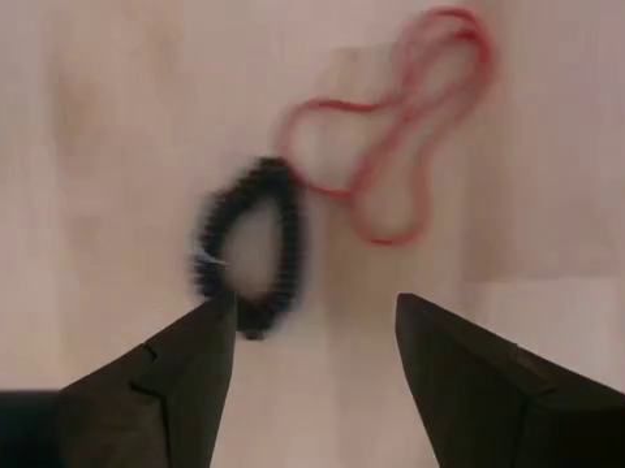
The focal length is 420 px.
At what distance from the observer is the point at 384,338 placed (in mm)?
145

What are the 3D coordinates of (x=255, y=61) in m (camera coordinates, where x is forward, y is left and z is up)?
(0.138, 0.019, 0.057)

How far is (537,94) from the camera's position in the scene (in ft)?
0.45

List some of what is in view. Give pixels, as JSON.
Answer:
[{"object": "red rubber band", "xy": [393, 130]}]

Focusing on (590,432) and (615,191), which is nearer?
(590,432)

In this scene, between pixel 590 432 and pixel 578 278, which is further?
pixel 578 278

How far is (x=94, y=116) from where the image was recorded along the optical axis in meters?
0.14

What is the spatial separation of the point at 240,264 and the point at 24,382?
96mm

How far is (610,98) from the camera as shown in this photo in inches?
5.35

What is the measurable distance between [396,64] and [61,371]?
6.32 inches

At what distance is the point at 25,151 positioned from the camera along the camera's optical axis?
0.471 feet

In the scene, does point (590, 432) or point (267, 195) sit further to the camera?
point (267, 195)

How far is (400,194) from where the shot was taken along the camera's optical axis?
0.462 ft

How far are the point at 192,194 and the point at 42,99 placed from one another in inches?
2.50

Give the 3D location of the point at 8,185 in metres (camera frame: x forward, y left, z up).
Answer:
(0.145, 0.110, 0.018)

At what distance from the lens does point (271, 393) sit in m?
0.15

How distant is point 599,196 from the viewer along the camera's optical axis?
0.14 m

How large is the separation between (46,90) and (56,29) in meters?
0.02
